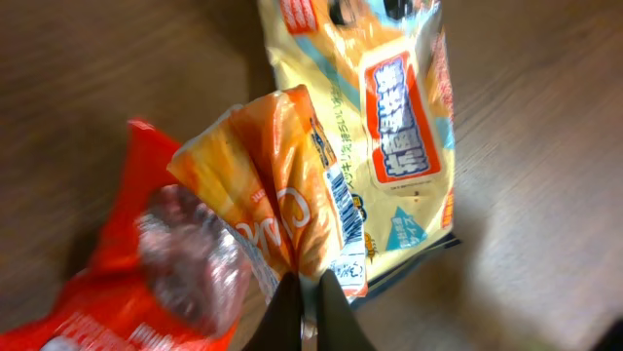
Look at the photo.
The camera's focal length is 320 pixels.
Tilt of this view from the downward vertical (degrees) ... 19
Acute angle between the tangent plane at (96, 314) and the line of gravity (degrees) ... 81
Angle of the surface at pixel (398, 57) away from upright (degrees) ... 73
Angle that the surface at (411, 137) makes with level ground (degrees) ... 28
